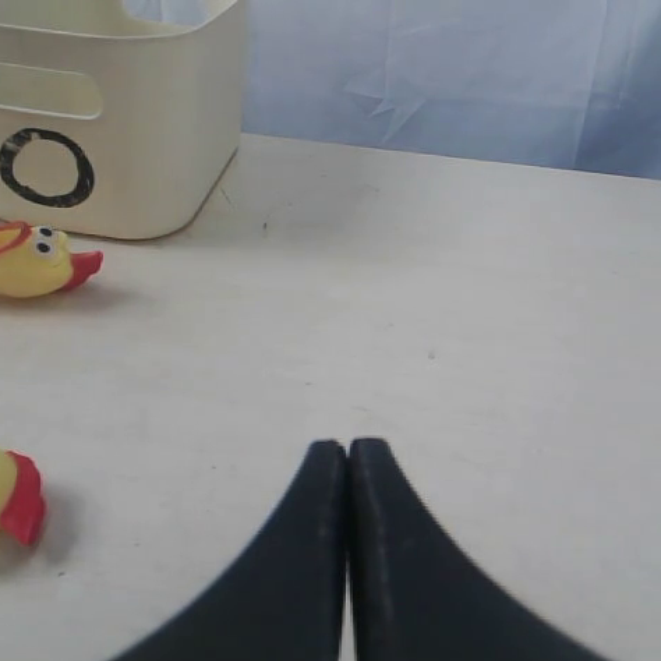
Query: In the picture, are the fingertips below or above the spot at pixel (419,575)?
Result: In the picture, the fingertips are above the spot at pixel (419,575).
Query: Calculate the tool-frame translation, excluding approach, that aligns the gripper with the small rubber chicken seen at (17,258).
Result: Aligning the claw with the small rubber chicken seen at (17,258) in the gripper frame takes 0.185 m to the left and 0.041 m down.
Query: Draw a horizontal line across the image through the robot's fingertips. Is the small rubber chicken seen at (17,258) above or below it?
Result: In the image, the small rubber chicken seen at (17,258) is above the robot's fingertips.
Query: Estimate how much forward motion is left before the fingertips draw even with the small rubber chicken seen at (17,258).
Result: To be level with the small rubber chicken seen at (17,258), the gripper must still advance 0.280 m.
